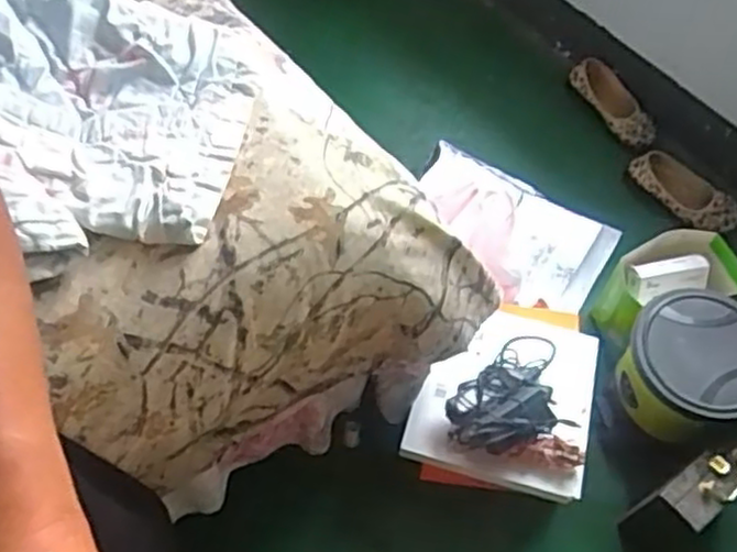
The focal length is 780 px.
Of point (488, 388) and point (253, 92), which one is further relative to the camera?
point (488, 388)

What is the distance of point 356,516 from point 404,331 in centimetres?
47.4

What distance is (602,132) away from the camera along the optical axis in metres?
1.790

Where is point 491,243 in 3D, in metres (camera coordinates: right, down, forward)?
(0.214, -0.057, 1.357)

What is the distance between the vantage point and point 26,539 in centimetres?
26.9

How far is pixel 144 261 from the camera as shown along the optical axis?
0.776 metres

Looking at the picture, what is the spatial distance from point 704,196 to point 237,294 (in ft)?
3.942

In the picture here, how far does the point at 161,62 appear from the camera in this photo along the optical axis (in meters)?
0.859

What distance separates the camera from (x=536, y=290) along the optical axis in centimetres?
159.0

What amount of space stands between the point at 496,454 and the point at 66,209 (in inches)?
29.57

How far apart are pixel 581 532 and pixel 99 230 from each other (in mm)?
964

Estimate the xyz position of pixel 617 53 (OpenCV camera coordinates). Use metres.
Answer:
(0.572, -0.512, 1.788)

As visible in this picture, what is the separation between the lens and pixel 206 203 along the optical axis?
0.802m

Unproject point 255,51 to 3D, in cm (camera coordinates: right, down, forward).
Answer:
(-13.1, -26.3, 91.6)

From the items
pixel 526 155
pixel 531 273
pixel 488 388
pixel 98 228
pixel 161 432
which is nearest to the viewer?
pixel 98 228

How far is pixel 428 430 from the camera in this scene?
4.109ft

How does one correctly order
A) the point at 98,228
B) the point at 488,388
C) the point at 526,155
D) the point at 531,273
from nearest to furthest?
the point at 98,228, the point at 488,388, the point at 531,273, the point at 526,155

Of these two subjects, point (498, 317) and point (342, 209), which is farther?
point (498, 317)

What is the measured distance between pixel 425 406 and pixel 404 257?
41.9cm

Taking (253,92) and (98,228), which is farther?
(253,92)

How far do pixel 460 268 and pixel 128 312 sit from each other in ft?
1.413

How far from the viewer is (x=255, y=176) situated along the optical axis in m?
0.837

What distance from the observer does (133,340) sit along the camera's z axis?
0.771 meters
